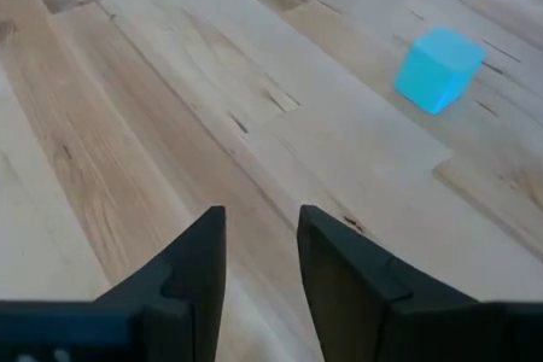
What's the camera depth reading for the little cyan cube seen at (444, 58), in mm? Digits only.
201
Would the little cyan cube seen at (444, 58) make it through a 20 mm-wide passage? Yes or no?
no
